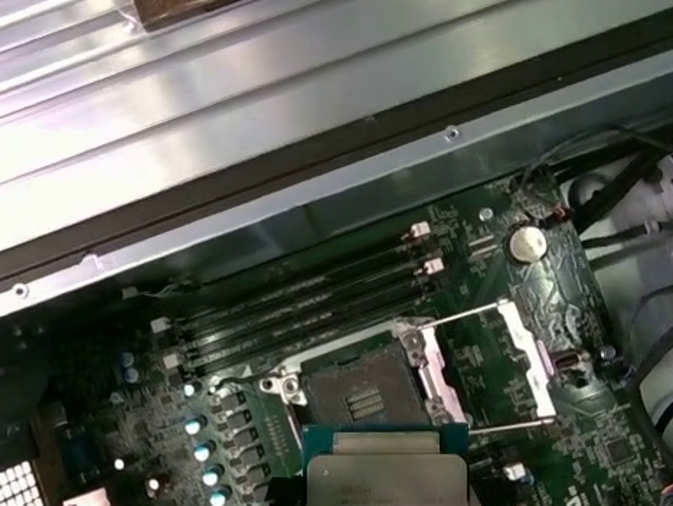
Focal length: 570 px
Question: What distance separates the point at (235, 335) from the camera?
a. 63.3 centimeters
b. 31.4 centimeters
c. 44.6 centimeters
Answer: b

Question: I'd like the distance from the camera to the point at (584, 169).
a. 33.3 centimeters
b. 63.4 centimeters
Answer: a

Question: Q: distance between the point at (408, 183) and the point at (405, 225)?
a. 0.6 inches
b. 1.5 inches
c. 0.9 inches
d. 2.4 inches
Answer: d

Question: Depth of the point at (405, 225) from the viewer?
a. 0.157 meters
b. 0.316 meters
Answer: b

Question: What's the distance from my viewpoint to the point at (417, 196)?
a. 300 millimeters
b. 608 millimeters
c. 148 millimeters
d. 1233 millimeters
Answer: a

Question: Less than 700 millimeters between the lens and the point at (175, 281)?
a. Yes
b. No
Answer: a

